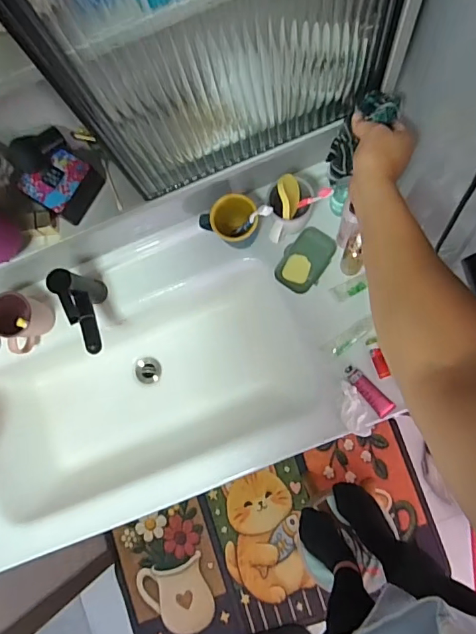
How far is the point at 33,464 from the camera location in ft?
3.30

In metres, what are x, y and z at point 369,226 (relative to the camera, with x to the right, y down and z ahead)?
(0.135, -0.089, 0.478)

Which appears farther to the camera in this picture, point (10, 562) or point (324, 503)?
point (324, 503)

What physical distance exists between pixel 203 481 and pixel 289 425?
8.77 inches

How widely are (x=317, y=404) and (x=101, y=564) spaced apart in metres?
1.17

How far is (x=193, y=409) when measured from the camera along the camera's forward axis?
111.4 centimetres

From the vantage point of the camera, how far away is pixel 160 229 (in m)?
0.99

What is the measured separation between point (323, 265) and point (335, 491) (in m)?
0.74

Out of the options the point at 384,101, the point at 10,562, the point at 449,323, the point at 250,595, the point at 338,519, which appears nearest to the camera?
the point at 449,323

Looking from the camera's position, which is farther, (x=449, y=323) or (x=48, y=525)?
(x=48, y=525)

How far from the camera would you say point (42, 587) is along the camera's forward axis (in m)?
1.69

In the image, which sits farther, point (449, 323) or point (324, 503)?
point (324, 503)

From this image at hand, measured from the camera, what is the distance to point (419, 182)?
81.4cm

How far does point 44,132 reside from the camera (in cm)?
55.4

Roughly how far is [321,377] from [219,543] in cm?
116.7

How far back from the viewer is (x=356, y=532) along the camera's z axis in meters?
1.28

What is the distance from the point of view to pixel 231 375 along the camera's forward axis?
3.536 ft

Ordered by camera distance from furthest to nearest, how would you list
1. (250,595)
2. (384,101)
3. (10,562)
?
(250,595), (10,562), (384,101)

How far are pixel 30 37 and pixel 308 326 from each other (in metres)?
0.66

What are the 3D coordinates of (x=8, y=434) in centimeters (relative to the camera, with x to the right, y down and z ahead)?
(-47.9, 25.2, 100.7)

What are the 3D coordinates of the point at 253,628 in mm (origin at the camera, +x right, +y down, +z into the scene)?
(62, 1158, 1683)

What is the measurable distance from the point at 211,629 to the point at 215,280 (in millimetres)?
1406

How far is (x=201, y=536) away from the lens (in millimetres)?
1761
